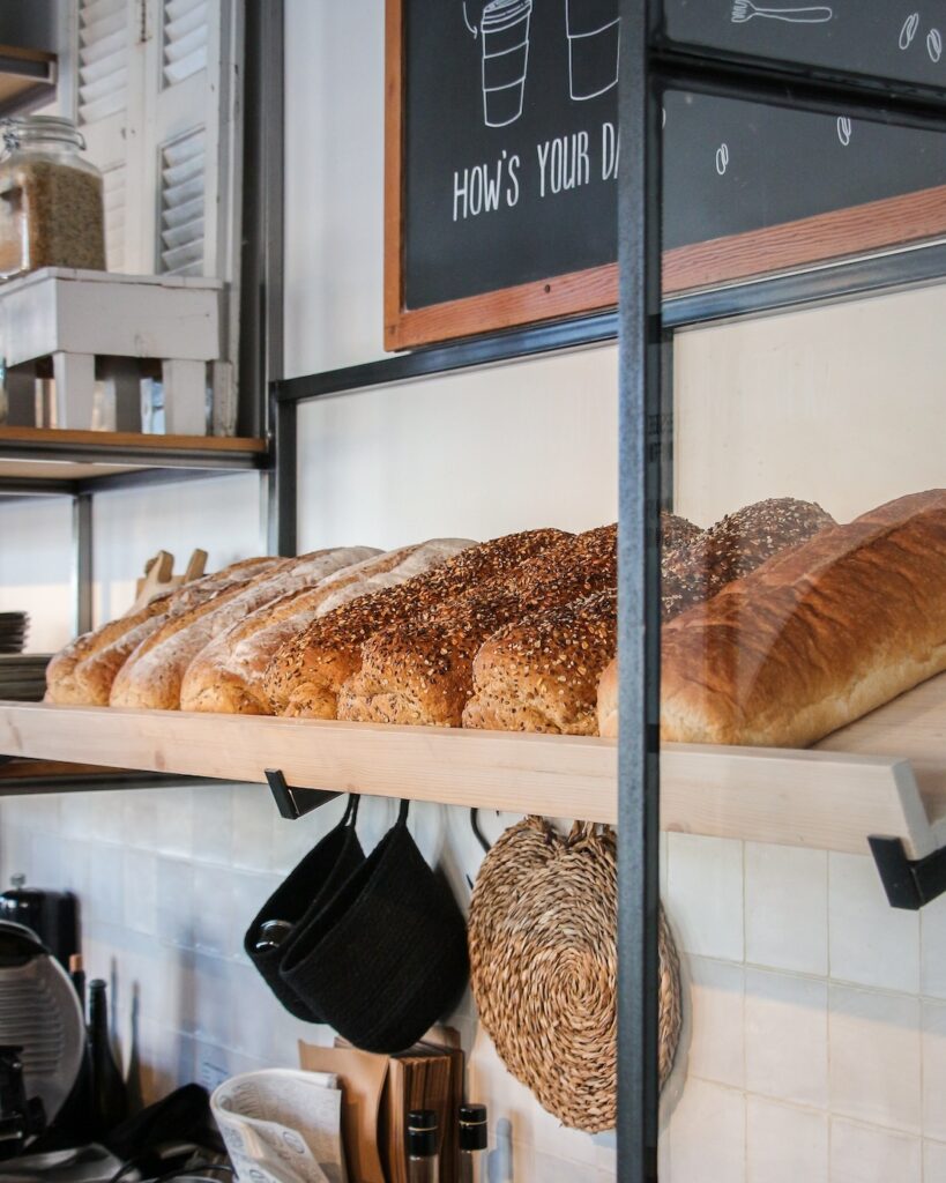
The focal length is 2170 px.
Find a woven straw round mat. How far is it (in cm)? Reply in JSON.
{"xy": [558, 967], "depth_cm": 247.6}
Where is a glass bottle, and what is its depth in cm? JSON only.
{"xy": [104, 1065], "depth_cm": 330.3}
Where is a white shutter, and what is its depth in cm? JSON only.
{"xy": [183, 205], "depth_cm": 312.8}
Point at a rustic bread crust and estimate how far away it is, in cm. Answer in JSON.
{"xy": [367, 615], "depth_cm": 227.7}
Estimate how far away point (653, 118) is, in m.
1.718
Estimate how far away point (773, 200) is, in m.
1.698
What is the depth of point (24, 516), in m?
3.730
